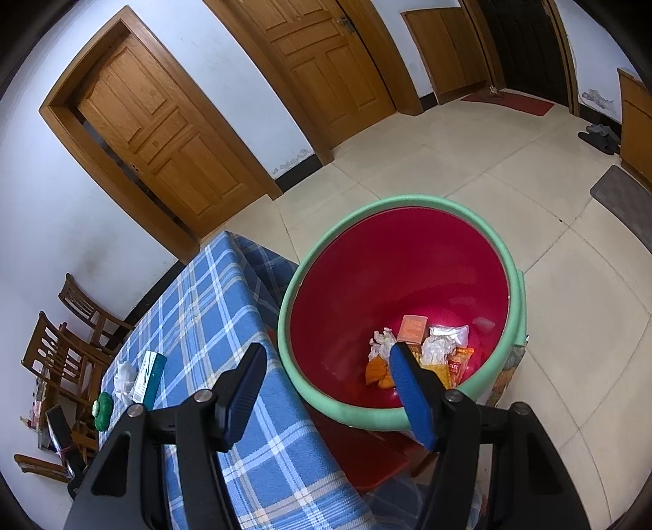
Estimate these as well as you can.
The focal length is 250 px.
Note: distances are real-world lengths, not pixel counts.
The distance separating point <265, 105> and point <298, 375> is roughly 166.5 cm.
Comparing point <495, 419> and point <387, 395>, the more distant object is point <387, 395>.
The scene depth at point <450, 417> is 6.6 cm.
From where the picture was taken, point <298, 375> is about 20.2 cm away.
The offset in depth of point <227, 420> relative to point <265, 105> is -120.7 cm.
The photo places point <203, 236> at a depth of 204.5 cm.
